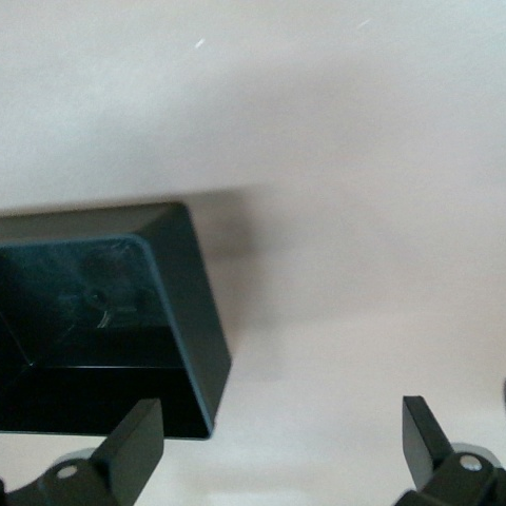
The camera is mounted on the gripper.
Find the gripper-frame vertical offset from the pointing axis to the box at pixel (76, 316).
Down 5.2 centimeters
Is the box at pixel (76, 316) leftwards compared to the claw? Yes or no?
Yes
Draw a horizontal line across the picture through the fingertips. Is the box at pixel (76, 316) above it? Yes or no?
Yes
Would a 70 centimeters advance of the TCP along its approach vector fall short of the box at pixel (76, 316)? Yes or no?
No
